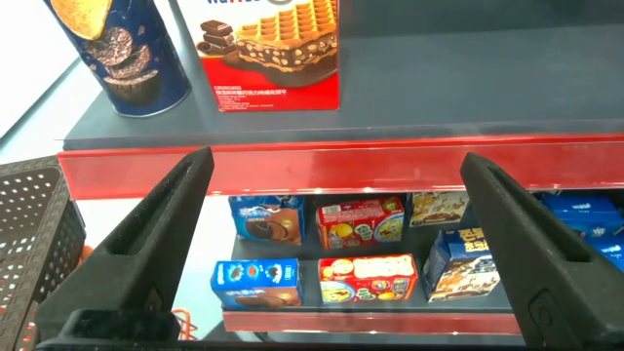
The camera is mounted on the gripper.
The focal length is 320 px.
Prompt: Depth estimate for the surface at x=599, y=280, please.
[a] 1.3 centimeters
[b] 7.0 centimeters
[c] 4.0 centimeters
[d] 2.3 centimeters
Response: b

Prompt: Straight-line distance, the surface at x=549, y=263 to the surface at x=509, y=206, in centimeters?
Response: 2.2 centimeters

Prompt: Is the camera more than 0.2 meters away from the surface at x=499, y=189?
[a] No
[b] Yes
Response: a

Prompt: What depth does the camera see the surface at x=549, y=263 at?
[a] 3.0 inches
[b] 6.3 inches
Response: a

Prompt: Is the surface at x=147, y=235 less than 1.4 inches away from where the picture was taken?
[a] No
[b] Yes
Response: a

